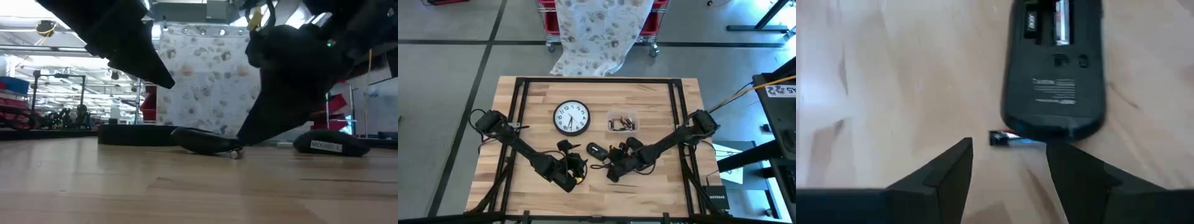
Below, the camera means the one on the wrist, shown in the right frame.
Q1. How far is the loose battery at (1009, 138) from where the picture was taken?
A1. The distance between the lens and the loose battery at (1009, 138) is 13.0cm.

